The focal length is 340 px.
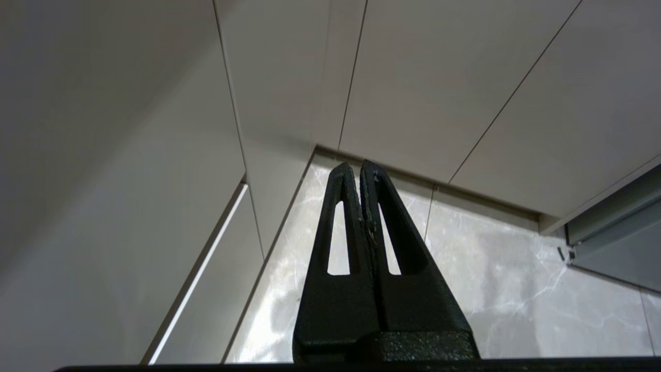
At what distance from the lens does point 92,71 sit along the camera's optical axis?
17.9cm

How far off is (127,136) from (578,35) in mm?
656

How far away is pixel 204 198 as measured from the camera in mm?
358

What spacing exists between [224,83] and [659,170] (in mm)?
919

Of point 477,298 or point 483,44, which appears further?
point 477,298

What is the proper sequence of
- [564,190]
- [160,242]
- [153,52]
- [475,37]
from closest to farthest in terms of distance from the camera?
[153,52] < [160,242] < [475,37] < [564,190]

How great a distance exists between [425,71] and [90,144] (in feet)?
2.05

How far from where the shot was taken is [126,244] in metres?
0.26

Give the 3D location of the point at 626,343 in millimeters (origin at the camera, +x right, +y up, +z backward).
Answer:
(775, -407, -866)

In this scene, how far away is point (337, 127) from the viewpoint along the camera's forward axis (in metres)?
0.90

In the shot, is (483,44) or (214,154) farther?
(483,44)

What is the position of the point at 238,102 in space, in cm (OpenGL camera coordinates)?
(-9.8, 9.2, -36.1)

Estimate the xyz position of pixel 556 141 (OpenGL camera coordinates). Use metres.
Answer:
(0.489, 0.101, -0.716)

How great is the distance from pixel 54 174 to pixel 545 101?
0.75 m

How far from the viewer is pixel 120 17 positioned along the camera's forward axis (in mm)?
184

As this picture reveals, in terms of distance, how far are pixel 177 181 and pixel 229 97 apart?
10.1cm

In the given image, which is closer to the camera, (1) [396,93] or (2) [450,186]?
(1) [396,93]

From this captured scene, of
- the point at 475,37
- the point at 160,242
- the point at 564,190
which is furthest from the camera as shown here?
the point at 564,190

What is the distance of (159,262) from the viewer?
12.18 inches

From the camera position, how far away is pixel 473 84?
0.67 m

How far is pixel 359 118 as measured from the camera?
841 millimetres

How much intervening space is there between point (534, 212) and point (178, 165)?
106.4 centimetres

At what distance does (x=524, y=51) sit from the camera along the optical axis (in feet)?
1.91
